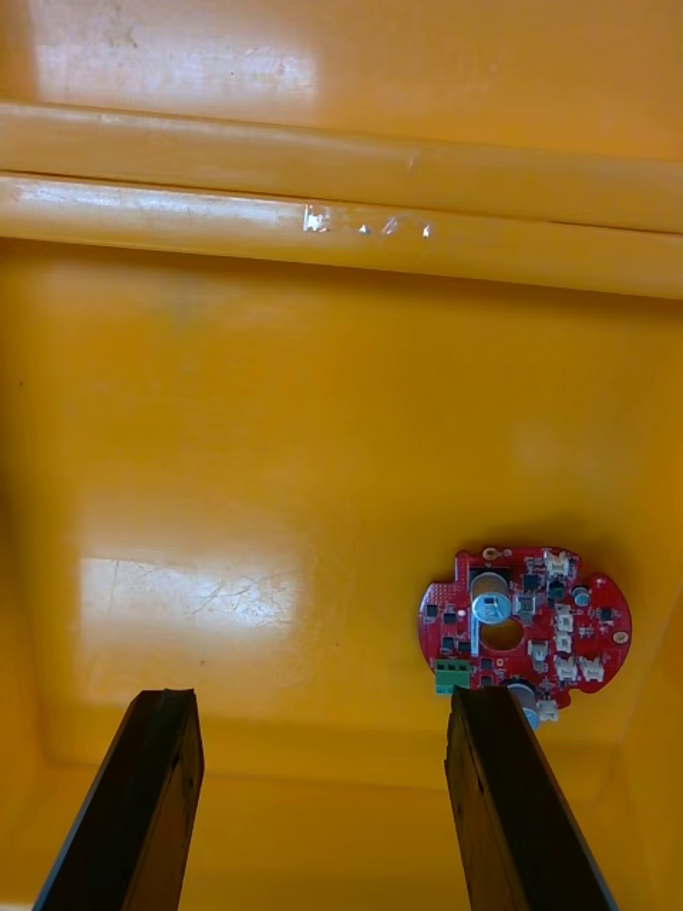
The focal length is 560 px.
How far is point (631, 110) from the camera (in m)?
0.18
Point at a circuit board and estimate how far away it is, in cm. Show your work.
Pixel: (525, 636)
Opposite edges: (424, 594), (622, 664)
Size in pixels = sqrt((622 - 424)^2 + (664 - 594)^2) = 210 px
Physical size ≈ 9.2 cm
Depth = focal length * physical size / size in pixels = 560 * 9.2 / 210 = 24.5 cm
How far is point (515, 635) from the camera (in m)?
0.25
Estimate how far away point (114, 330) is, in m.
0.21
